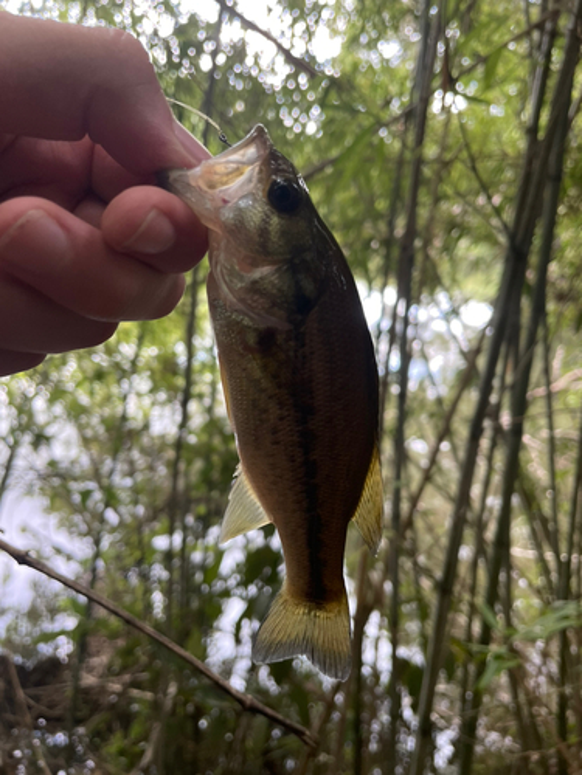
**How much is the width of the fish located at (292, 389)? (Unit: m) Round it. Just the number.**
0.04

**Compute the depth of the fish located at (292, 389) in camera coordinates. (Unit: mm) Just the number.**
180

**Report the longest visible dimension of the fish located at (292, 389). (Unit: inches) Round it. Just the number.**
6

